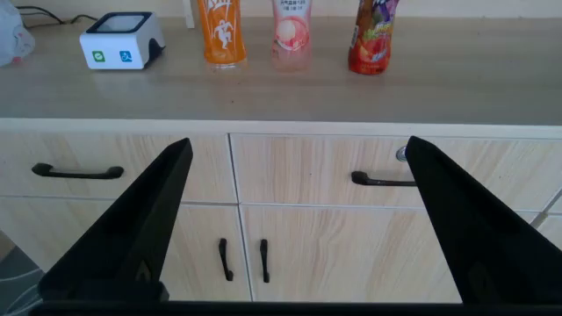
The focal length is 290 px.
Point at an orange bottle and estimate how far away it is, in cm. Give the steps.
Pixel: (223, 26)
Endpoints: (204, 34), (241, 30)
Size in the image = sqrt((241 - 204)**2 + (34 - 30)**2) = 37 px
Real size ~ 5.5 cm
Depth = focal length * real size / size in the image = 290 * 5.5 / 37 = 43.1 cm
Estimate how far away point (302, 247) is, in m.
0.521
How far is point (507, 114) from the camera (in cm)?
36.7
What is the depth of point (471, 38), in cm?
56.9
